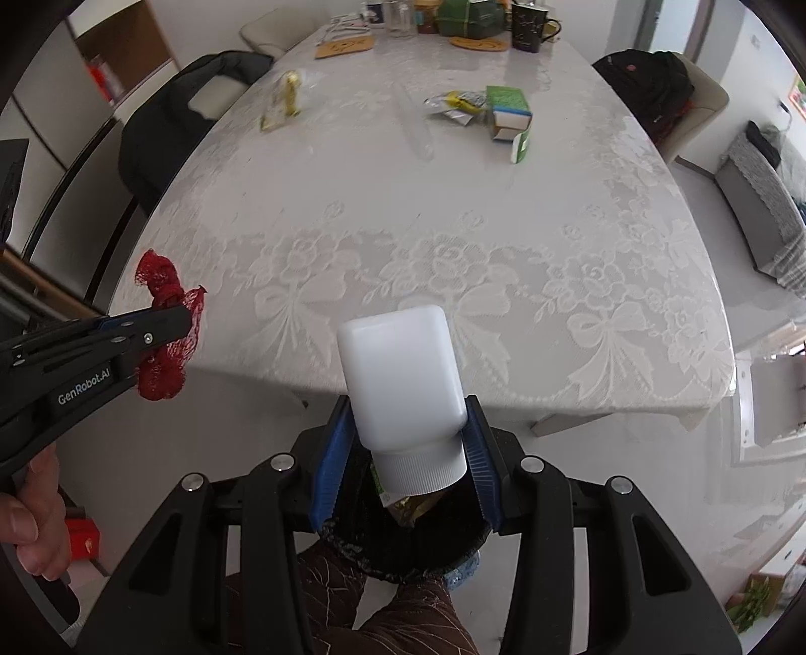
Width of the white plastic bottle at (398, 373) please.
Somewhere near 3.8 cm.
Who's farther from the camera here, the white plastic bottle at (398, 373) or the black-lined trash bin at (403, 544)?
The black-lined trash bin is more distant.
